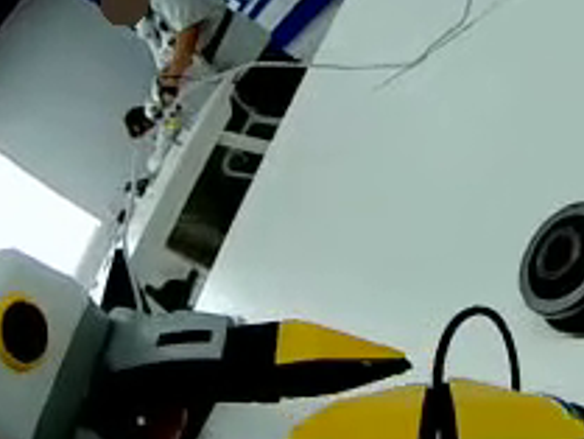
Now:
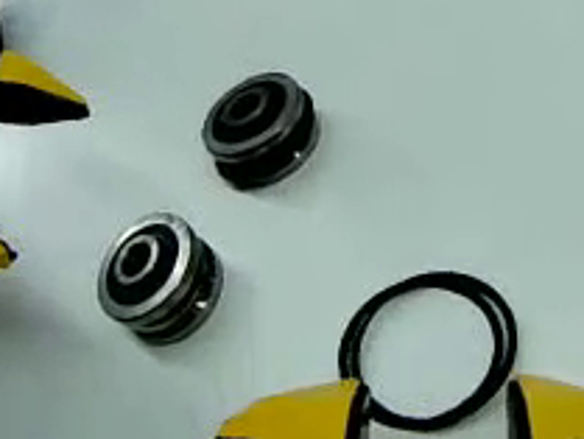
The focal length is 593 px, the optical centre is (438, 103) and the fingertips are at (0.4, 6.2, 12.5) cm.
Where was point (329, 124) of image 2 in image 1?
out of view
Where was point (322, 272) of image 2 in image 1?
out of view
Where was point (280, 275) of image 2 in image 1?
out of view
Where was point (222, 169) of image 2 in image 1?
[558, 324]
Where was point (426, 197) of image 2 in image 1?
out of view
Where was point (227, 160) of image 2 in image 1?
[564, 314]
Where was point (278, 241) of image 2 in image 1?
out of view
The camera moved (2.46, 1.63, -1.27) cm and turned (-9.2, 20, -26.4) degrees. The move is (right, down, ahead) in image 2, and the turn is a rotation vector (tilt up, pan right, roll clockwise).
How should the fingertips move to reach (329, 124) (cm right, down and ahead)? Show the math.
Match in image 1: out of view, so can't triangulate
Depth ≈ 21.9 cm
Right of the camera = (x - centre x) * depth / focal length = (329 - 438) * 21.9 / 593 = -4.0 cm
Down from the camera = (y - centre y) * depth / focal length = (124 - 103) * 21.9 / 593 = 0.8 cm
Offset = (right, down, depth) - fingertips = (-4.0, 0.8, 21.9) - (0.4, 6.2, 12.5) = (-4.4, -5.4, 9.4) cm
Between the fingers? no
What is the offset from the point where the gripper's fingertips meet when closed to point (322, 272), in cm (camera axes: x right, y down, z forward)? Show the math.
Match in image 1: out of view, so can't triangulate
Depth ≈ 17.2 cm
Right of the camera ≈ -3.5 cm
Down from the camera ≈ 5.1 cm
Offset = (right, down, depth) - fingertips = (-3.5, 5.1, 17.2) - (0.4, 6.2, 12.5) = (-3.9, -1.1, 4.7) cm
Between the fingers? no
